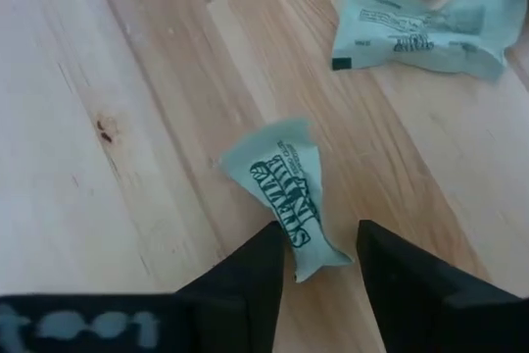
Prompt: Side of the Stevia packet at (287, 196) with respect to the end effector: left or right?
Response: Easy: left.

